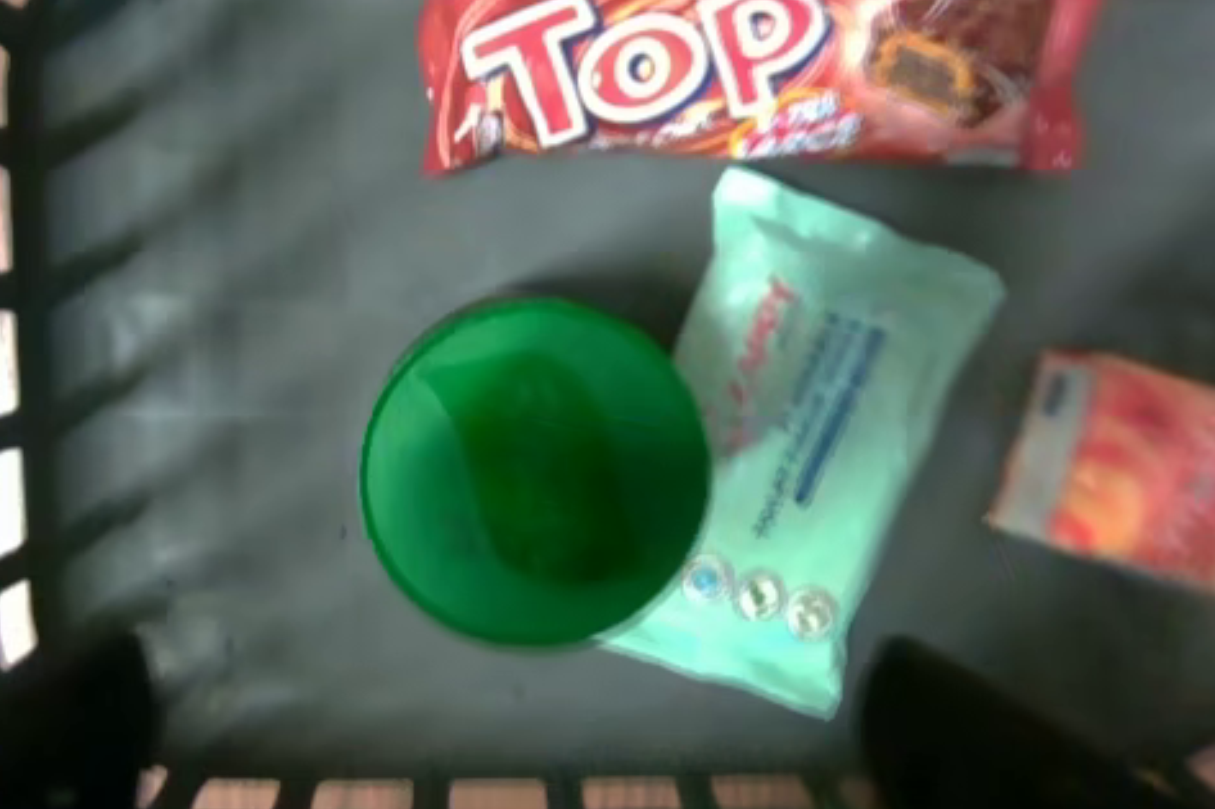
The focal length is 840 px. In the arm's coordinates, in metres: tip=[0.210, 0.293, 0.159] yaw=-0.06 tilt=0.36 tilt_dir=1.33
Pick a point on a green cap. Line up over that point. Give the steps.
Green cap: at (533, 466)
Going straight down, the gripper lands at: (473, 542)
Gap right in the image ≈ 0.010 m
Gap up in the image ≈ 0.014 m
Image right, in the arm's axes = (cos(yaw), sin(yaw)) = (cos(-0.06), sin(-0.06)) = (0.998, -0.060)
Image up, in the arm's axes = (-sin(yaw), cos(yaw)) = (0.060, 0.998)
Move = gap right × image right + gap up × image up = 0.010 × (0.998, -0.060) + 0.014 × (0.060, 0.998) = (0.011, 0.013) m
Target = tip + move = (0.210, 0.293) + (0.011, 0.013) = (0.221, 0.306) m
Length of the move = √(0.011² + 0.013²) = 0.017 m
Lined up before moving (within 0.02 m)? 0.017 < 0.02, so yes
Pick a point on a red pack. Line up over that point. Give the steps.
Red pack: at (766, 68)
Going straight down, the gripper lands at: (473, 542)
Gap right in the image ≈ 0.074 m
Gap up in the image ≈ 0.103 m
Image right, in the arm's axes = (cos(yaw), sin(yaw)) = (cos(-0.06), sin(-0.06)) = (0.998, -0.060)
Image up, in the arm's axes = (-sin(yaw), cos(yaw)) = (0.060, 0.998)
Move = gap right × image right + gap up × image up = 0.074 × (0.998, -0.060) + 0.103 × (0.060, 0.998) = (0.080, 0.098) m
Target = tip + move = (0.210, 0.293) + (0.080, 0.098) = (0.290, 0.391) m
Length of the move = √(0.080² + 0.098²) = 0.127 m
Lined up before moving (within 0.02 m)? 0.127 ≥ 0.02, so no
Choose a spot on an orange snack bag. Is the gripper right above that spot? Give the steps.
Orange snack bag: at (1159, 476)
Going straight down, the gripper lands at: (473, 542)
Gap right in the image ≈ 0.178 m
Gap up in the image ≈ 0.001 m
Image right, in the arm's axes = (cos(yaw), sin(yaw)) = (cos(-0.06), sin(-0.06)) = (0.998, -0.060)
Image up, in the arm's axes = (-sin(yaw), cos(yaw)) = (0.060, 0.998)
Move = gap right × image right + gap up × image up = 0.178 × (0.998, -0.060) + 0.001 × (0.060, 0.998) = (0.178, -0.010) m
Target = tip + move = (0.210, 0.293) + (0.178, -0.010) = (0.388, 0.283) m
Length of the move = √(0.178² + (-0.010)²) = 0.178 m
Lined up (within 0.02 m)? 0.178 ≥ 0.02, so no
